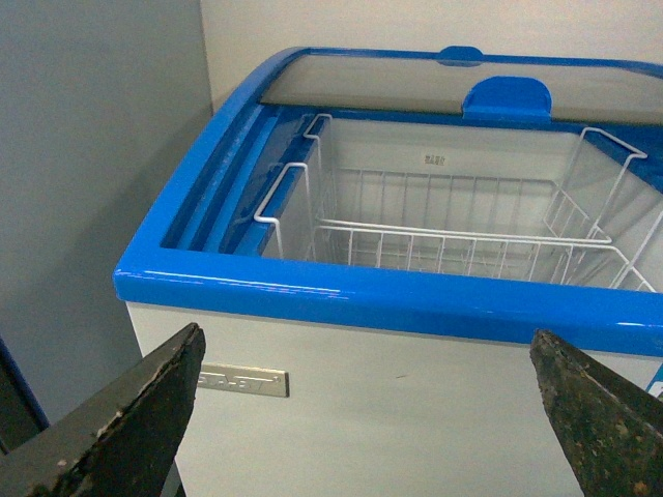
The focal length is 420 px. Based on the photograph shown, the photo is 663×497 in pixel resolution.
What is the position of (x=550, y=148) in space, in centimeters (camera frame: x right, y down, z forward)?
(36.5, -17.6, 68.4)

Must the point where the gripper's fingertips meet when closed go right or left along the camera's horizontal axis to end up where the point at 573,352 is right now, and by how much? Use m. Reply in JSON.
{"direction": "right", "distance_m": 0.043}

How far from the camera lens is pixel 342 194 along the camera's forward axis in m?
0.773

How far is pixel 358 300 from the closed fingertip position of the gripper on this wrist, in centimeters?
12.9

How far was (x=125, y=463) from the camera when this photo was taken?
69 mm

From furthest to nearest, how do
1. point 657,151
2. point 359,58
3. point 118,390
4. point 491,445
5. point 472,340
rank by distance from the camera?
1. point 359,58
2. point 657,151
3. point 491,445
4. point 472,340
5. point 118,390

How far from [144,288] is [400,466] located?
0.731ft

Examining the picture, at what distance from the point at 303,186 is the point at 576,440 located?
0.406 meters

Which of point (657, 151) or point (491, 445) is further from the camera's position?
point (657, 151)

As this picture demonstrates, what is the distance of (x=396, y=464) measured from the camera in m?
0.307

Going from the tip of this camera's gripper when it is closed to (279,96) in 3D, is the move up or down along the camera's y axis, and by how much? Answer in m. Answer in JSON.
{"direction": "up", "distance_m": 0.186}

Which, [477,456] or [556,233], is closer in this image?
[477,456]

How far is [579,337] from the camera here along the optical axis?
0.220 metres

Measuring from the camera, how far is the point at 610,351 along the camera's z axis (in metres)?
0.224

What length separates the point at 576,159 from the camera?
662mm

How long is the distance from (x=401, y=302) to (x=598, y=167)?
531 mm

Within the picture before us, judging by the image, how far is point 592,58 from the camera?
680 millimetres

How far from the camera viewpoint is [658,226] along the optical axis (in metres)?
0.458

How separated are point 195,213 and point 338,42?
55.0 centimetres

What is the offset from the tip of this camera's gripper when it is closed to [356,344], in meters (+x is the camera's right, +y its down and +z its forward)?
(0.007, 0.033, 0.149)

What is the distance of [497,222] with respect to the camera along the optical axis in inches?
30.23

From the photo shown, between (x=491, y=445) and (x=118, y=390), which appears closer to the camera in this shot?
(x=118, y=390)

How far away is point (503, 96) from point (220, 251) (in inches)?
11.55

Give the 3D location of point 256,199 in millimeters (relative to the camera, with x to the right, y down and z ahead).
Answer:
(-68, -50, 374)

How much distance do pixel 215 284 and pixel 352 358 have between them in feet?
0.312

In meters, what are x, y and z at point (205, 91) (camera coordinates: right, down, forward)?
(-0.232, -0.300, 0.759)

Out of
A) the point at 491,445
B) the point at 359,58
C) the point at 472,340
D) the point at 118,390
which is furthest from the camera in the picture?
the point at 359,58
